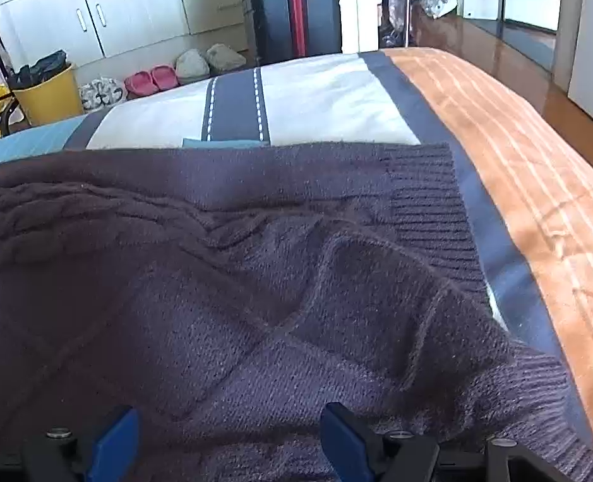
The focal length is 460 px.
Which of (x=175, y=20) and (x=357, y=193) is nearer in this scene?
(x=357, y=193)

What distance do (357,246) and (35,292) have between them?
0.599ft

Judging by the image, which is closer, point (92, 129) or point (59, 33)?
point (92, 129)

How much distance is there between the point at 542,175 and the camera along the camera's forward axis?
36.9 centimetres

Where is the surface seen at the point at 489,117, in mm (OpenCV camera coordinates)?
(197, -128, 440)

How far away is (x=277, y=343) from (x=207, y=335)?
0.04 meters

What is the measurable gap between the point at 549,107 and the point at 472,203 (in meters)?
1.54

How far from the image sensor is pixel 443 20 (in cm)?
223.0

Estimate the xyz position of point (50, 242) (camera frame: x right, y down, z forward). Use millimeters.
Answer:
(-143, -3, 252)

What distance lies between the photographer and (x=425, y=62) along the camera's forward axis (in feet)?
1.76

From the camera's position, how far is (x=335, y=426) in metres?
0.12

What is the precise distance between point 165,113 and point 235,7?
1.52m

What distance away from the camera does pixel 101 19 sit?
1.58 meters

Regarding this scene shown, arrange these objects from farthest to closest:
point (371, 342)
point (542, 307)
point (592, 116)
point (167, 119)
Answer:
point (592, 116)
point (167, 119)
point (542, 307)
point (371, 342)

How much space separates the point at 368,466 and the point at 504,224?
11.00 inches

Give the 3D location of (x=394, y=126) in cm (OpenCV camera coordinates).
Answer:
(9.3, -10.8, 42.7)

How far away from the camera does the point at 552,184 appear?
362 mm

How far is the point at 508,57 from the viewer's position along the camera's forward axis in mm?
1899

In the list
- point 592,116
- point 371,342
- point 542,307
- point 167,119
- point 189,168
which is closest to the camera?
point 371,342

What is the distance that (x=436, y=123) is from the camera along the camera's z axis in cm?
42.8

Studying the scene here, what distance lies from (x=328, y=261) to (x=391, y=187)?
97 mm

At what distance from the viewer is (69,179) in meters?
0.30

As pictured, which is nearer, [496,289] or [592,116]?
[496,289]
